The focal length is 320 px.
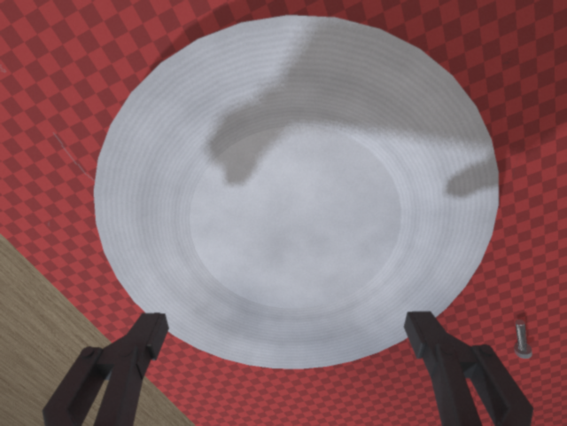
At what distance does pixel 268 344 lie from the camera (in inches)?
9.29

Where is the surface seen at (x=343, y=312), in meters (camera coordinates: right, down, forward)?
(0.043, 0.072, 0.229)

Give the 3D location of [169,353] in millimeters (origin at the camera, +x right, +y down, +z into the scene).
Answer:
(-94, 115, 260)

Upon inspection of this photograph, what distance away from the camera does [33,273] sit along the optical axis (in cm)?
109.6

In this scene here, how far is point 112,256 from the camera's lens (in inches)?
7.53

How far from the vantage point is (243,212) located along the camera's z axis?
0.193 meters

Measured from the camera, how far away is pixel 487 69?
0.160 meters

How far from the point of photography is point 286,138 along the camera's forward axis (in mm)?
171

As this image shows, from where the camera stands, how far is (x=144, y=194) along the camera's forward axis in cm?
17.8

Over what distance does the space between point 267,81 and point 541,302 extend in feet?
0.830

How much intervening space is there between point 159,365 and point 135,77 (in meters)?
0.226

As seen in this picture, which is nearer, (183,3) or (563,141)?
(183,3)

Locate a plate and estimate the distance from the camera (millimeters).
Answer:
(296, 191), 186 millimeters

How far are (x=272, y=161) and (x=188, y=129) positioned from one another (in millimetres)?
48

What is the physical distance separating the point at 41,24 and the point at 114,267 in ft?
0.431

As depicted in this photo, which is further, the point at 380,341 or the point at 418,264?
the point at 380,341

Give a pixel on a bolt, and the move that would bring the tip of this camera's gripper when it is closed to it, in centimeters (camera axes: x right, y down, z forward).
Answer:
(521, 341), offset (18.3, 5.0, 9.9)

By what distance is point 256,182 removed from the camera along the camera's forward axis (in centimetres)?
18.4
